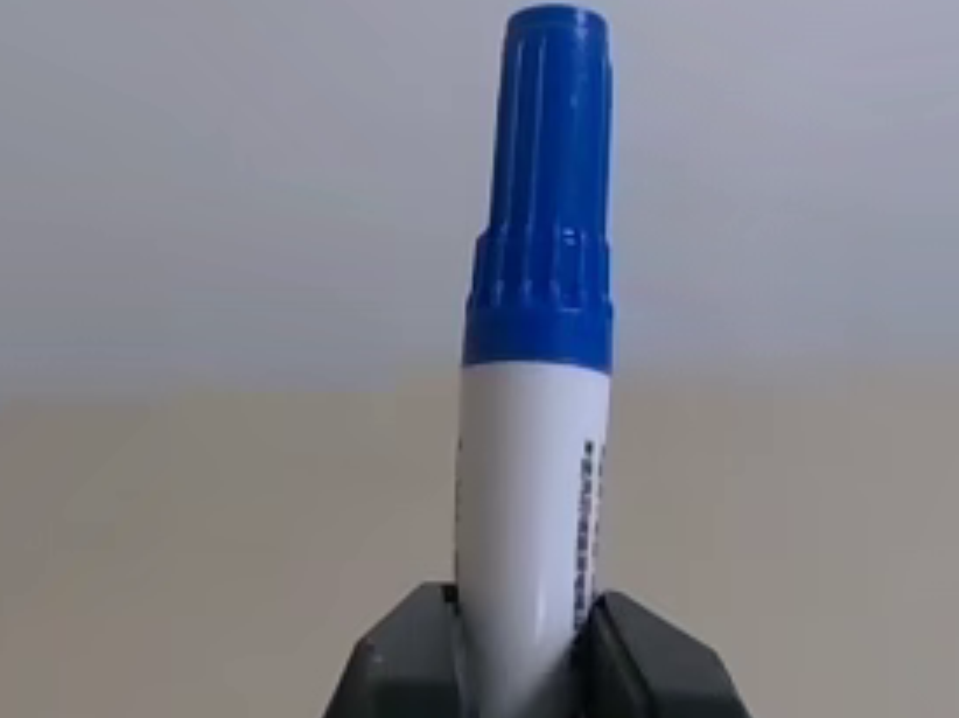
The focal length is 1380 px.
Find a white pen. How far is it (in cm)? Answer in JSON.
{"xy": [540, 313], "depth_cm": 11.6}
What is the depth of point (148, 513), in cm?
77.9
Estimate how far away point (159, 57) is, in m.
1.04
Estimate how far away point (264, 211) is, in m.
1.08
